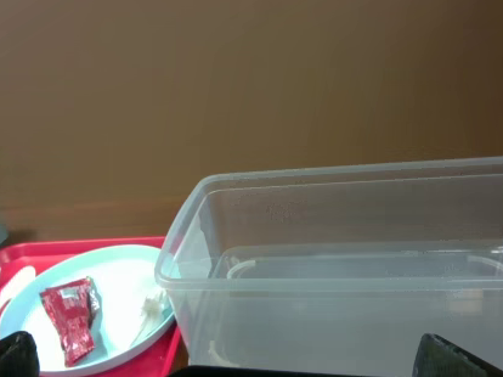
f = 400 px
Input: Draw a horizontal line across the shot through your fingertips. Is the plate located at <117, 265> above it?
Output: yes
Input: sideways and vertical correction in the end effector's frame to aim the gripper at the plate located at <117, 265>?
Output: 12.7 cm to the left, 17.8 cm down
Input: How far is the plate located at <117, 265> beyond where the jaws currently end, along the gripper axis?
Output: about 31.3 cm
